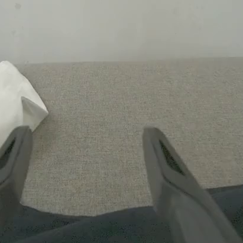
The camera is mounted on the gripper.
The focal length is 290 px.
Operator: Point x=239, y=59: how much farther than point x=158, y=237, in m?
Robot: Around 0.258 m deeper.
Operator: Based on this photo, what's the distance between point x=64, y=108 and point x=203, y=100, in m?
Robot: My estimate is 0.159 m.
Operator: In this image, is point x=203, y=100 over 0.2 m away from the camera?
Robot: yes
